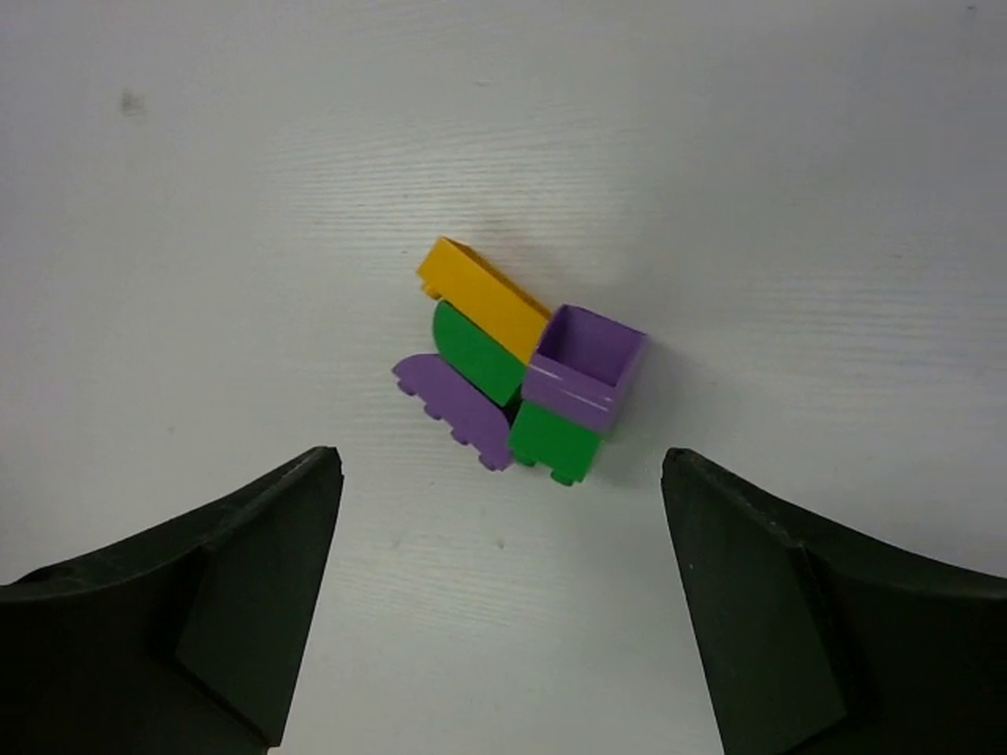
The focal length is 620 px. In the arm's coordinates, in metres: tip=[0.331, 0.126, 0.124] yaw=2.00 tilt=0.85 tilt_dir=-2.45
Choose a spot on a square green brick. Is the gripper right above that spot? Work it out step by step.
Square green brick: at (554, 439)
Where the gripper would land: (563, 425)
Offset right in the picture: about -0.003 m
Offset up in the picture: about -0.005 m
Picture right, in the arm's axes = (cos(yaw), sin(yaw)) = (cos(2.00), sin(2.00)) = (-0.416, 0.909)
Picture up, in the arm's axes = (-sin(yaw), cos(yaw)) = (-0.909, -0.416)
Move = offset right * picture right + offset up * picture up = -0.003 * (-0.416, 0.909) + (-0.005) * (-0.909, -0.416) = (0.006, -0.001) m
New position = tip + move = (0.331, 0.126) + (0.006, -0.001) = (0.337, 0.125) m
Length of the move = sqrt(0.006^2 + (-0.001)^2) = 0.006 m
Lined up (within 0.02 m)? 0.006 < 0.02, so yes
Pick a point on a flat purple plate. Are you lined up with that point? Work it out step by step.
Flat purple plate: at (453, 406)
Where the gripper would land: (563, 425)
Offset right in the picture: about -0.048 m
Offset up in the picture: about 0.005 m
Picture right, in the arm's axes = (cos(yaw), sin(yaw)) = (cos(2.00), sin(2.00)) = (-0.416, 0.909)
Picture up, in the arm's axes = (-sin(yaw), cos(yaw)) = (-0.909, -0.416)
Move = offset right * picture right + offset up * picture up = -0.048 * (-0.416, 0.909) + 0.005 * (-0.909, -0.416) = (0.015, -0.046) m
New position = tip + move = (0.331, 0.126) + (0.015, -0.046) = (0.346, 0.080) m
Length of the move = sqrt(0.015^2 + (-0.046)^2) = 0.048 m
Lined up (within 0.02 m)? 0.048 >= 0.02, so no
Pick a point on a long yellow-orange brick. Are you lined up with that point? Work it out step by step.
Long yellow-orange brick: at (480, 298)
Where the gripper would land: (563, 425)
Offset right in the picture: about -0.036 m
Offset up in the picture: about 0.047 m
Picture right, in the arm's axes = (cos(yaw), sin(yaw)) = (cos(2.00), sin(2.00)) = (-0.416, 0.909)
Picture up, in the arm's axes = (-sin(yaw), cos(yaw)) = (-0.909, -0.416)
Move = offset right * picture right + offset up * picture up = -0.036 * (-0.416, 0.909) + 0.047 * (-0.909, -0.416) = (-0.028, -0.052) m
New position = tip + move = (0.331, 0.126) + (-0.028, -0.052) = (0.303, 0.074) m
Length of the move = sqrt((-0.028)^2 + (-0.052)^2) = 0.059 m
Lined up (within 0.02 m)? 0.059 >= 0.02, so no
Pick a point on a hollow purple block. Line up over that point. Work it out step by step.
Hollow purple block: at (582, 362)
Where the gripper would land: (563, 425)
Offset right in the picture: about 0.009 m
Offset up in the picture: about 0.022 m
Picture right, in the arm's axes = (cos(yaw), sin(yaw)) = (cos(2.00), sin(2.00)) = (-0.416, 0.909)
Picture up, in the arm's axes = (-sin(yaw), cos(yaw)) = (-0.909, -0.416)
Move = offset right * picture right + offset up * picture up = 0.009 * (-0.416, 0.909) + 0.022 * (-0.909, -0.416) = (-0.024, -0.001) m
New position = tip + move = (0.331, 0.126) + (-0.024, -0.001) = (0.307, 0.125) m
Length of the move = sqrt((-0.024)^2 + (-0.001)^2) = 0.024 m
Already lined up (within 0.02 m)? 0.024 >= 0.02, so no
